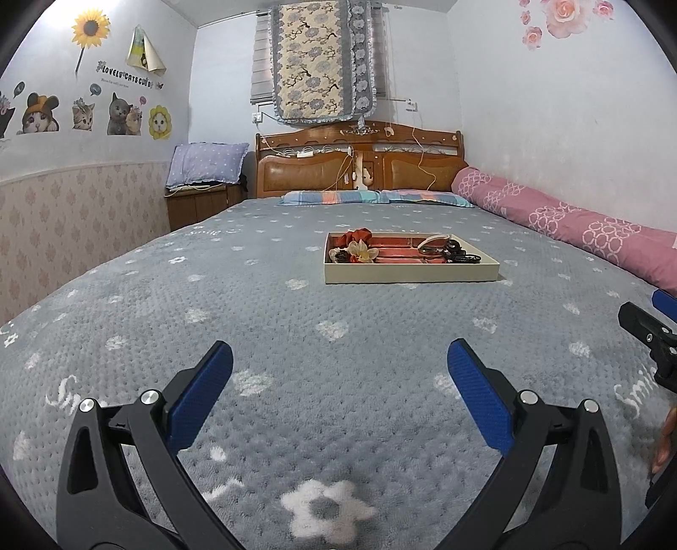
(1) What depth does the camera see point (259,230) at, in centimeters?
Solution: approximately 88.0 cm
(2) How far away does point (484,129) sit from the point where this was shot, in centimeters?
Solution: approximately 158.6 cm
(3) distance camera point (521,119)
[centimeters]
Solution: approximately 113.4 cm
(4) In this picture, how far from the camera is point (426,316), in centimeters?
Solution: approximately 33.1 cm
(5) How far does point (183,203) sit from point (484,129), in centimeters?
Solution: approximately 244.7 cm
